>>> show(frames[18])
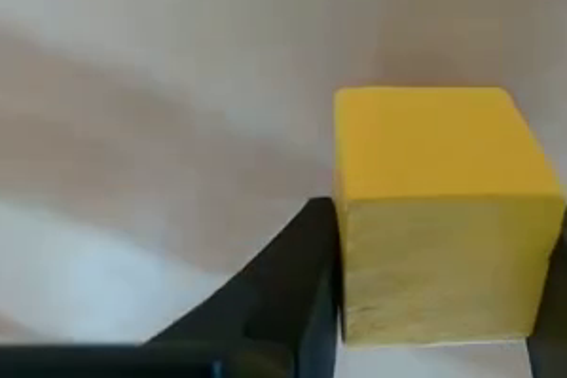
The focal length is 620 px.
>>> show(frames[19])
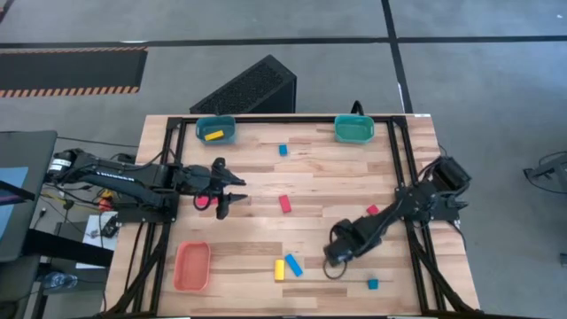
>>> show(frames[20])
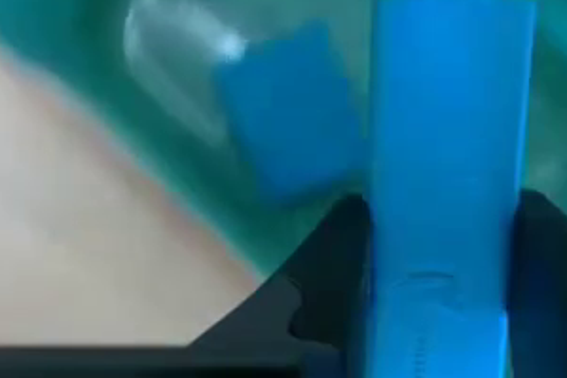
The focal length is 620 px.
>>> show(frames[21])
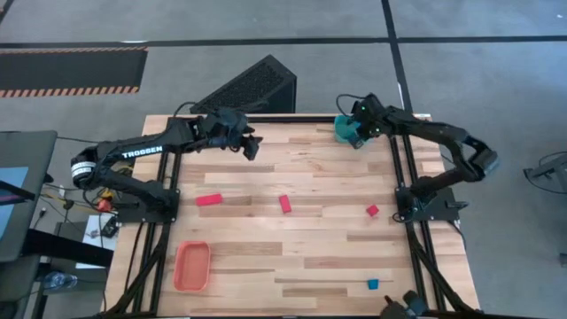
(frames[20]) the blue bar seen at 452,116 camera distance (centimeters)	9.3
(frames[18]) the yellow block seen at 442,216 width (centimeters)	3.1
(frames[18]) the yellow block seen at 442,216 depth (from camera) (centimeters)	8.5
